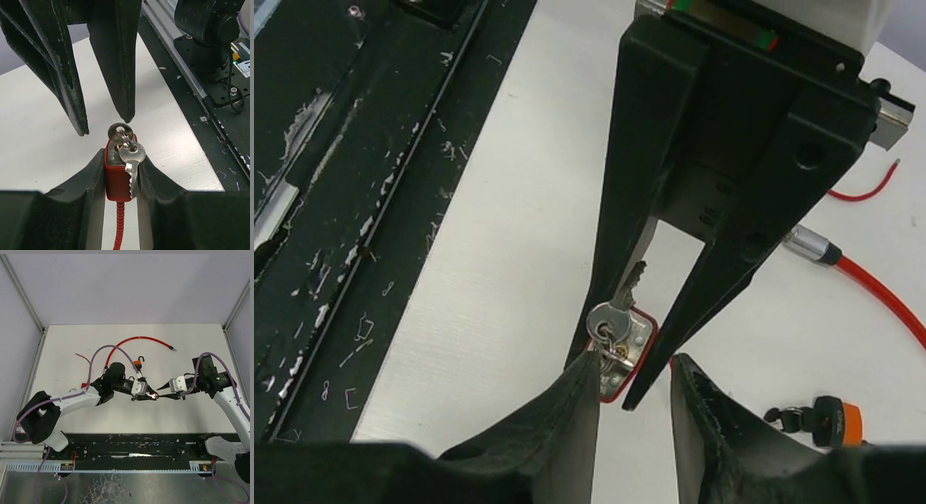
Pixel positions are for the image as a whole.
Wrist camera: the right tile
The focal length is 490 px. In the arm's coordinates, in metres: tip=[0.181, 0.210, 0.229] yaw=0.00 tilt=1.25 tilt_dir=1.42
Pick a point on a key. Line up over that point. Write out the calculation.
Key: at (609, 327)
Where the gripper would land: (618, 374)
Offset right in the image: about -0.003 m
Offset up in the image: about 0.015 m
Image right, in the arm's axes = (cos(yaw), sin(yaw)) = (cos(0.00), sin(0.00)) = (1.000, 0.000)
Image up, in the arm's axes = (-sin(yaw), cos(yaw)) = (0.000, 1.000)
Move = offset right * image right + offset up * image up = -0.003 * (1.000, 0.000) + 0.015 * (0.000, 1.000) = (-0.003, 0.015) m
New position = tip + move = (0.181, 0.210) + (-0.003, 0.015) = (0.178, 0.225) m
Length of the move = sqrt((-0.003)^2 + 0.015^2) = 0.015 m
Lined up before moving (within 0.02 m)? 0.015 < 0.02, so yes
